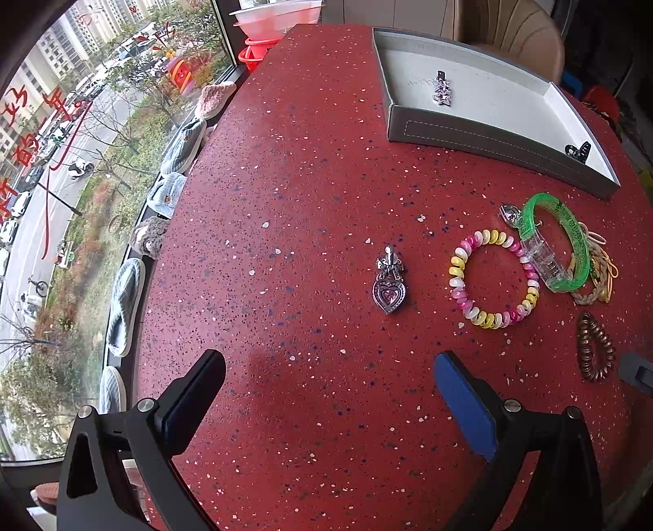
est. distance pixel column 507, row 312 to the grey tray @ column 490, row 139: 130 mm
est. distance pixel column 463, row 304 to pixel column 351, row 439: 97 mm
est. distance pixel column 504, row 351 to pixel column 132, row 323: 745 mm
est. distance pixel column 273, row 407 to pixel column 330, row 369: 39 mm
estimated depth of the grey tray @ column 490, row 139: 143 mm
